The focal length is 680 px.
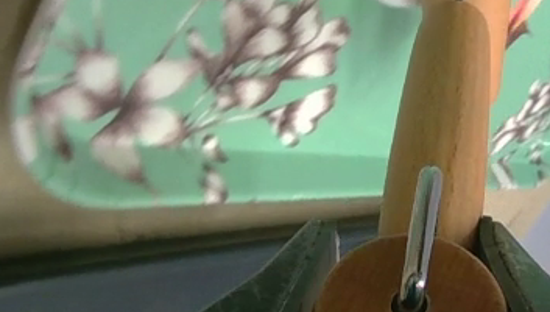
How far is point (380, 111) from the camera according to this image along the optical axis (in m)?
0.299

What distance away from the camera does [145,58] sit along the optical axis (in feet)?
0.655

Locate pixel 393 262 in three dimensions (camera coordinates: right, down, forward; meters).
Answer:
(0.018, 0.016, 0.101)

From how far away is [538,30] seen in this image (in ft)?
1.146

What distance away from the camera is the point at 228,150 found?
0.249 meters

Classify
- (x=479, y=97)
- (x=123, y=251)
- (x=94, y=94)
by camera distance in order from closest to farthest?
(x=479, y=97) < (x=94, y=94) < (x=123, y=251)

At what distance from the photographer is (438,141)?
0.519 feet

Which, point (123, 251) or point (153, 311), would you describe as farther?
point (153, 311)

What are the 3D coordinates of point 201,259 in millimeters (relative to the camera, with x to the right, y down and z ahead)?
(-26, 39, 266)

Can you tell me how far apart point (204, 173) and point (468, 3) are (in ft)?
0.340

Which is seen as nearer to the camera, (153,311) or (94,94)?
(94,94)

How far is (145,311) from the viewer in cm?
26.9

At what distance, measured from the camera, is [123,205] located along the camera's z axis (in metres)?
0.208

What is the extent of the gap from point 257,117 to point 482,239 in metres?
0.130

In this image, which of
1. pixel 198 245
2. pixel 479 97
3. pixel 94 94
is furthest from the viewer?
pixel 198 245

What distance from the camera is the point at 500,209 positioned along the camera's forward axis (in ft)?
1.711

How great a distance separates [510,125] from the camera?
16.19 inches

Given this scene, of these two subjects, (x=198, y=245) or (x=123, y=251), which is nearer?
(x=123, y=251)

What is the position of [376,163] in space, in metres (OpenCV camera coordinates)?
(0.049, 0.003, 0.322)

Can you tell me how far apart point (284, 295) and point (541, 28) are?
303 millimetres

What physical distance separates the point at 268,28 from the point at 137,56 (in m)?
0.045

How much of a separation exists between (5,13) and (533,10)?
10.09 inches

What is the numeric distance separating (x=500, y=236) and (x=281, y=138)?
14.5cm
